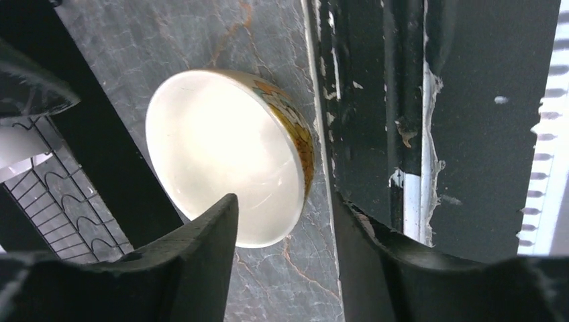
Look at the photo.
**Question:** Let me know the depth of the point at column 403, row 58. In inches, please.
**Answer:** Around 6.2 in.

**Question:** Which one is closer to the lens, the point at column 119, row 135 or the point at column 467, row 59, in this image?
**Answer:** The point at column 467, row 59, it seems.

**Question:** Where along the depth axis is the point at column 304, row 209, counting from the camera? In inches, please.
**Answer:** Maybe 9.3 in.

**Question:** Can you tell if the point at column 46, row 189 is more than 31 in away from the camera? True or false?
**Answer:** False.

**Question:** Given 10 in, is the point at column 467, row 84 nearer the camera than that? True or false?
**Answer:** True.

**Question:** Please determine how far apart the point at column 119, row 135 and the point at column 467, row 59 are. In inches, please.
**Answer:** That's roughly 10.5 in.

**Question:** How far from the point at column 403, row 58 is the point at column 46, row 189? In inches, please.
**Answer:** My estimate is 18.8 in.

